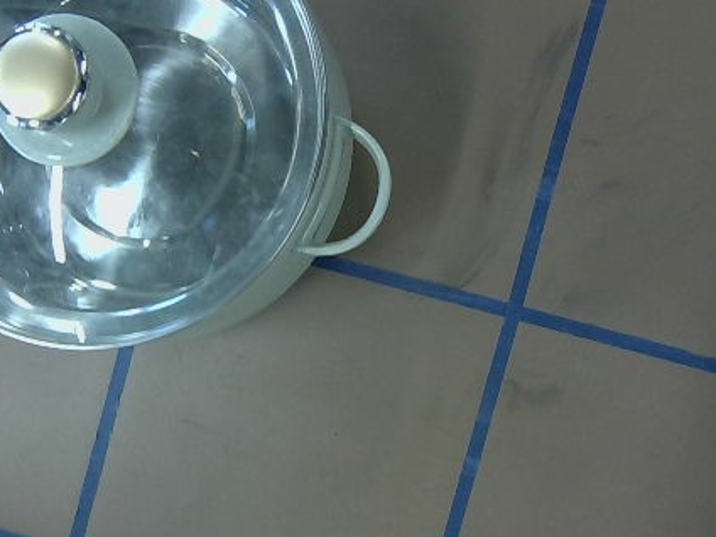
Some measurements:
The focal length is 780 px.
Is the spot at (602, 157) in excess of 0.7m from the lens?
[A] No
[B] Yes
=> A
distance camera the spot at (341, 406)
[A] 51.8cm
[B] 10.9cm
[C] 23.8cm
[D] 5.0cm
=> A
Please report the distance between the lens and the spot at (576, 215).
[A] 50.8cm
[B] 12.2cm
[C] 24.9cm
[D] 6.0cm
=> A
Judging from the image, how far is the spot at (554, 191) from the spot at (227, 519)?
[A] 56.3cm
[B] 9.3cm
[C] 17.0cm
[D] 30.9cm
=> D
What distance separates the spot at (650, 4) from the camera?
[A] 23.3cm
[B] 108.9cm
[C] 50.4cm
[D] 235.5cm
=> C
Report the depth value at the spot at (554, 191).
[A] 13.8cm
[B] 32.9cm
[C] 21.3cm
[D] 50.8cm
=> D
